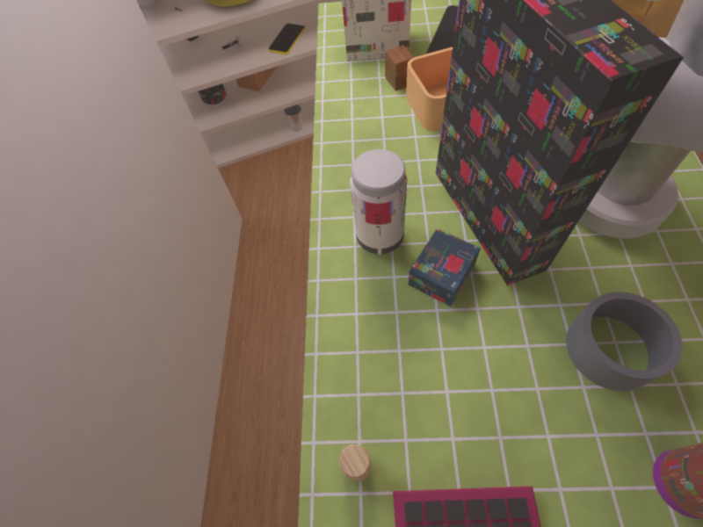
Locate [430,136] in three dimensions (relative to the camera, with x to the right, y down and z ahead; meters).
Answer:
(0.118, -0.190, 0.657)

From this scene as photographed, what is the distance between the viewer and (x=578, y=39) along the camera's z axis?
0.301 metres

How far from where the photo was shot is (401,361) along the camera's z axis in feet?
1.603

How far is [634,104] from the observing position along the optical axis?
30.8 centimetres

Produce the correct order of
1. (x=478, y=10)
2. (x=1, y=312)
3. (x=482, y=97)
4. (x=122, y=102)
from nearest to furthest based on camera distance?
(x=478, y=10)
(x=482, y=97)
(x=1, y=312)
(x=122, y=102)

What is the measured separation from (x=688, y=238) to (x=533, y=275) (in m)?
0.201

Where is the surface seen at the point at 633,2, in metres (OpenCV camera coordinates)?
(0.934, -0.867, 1.454)

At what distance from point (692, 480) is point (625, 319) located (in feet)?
0.569

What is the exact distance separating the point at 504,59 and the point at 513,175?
10.6 cm

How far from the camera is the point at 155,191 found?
89.6 centimetres

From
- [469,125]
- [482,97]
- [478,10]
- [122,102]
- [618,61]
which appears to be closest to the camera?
[618,61]

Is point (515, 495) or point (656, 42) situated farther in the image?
point (515, 495)

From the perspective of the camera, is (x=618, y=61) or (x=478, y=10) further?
(x=478, y=10)

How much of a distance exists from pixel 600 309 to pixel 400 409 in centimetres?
24.4

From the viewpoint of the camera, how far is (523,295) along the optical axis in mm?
518

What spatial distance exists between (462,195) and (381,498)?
358mm

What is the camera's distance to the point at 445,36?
0.763 meters

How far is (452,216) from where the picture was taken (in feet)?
1.908

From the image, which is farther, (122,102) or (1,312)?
(122,102)

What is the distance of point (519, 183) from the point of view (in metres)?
0.421

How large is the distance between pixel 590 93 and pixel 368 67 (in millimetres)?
518

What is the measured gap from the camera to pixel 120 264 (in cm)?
76.2

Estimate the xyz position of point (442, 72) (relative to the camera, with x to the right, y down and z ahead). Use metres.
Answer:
(0.144, -0.302, 0.694)
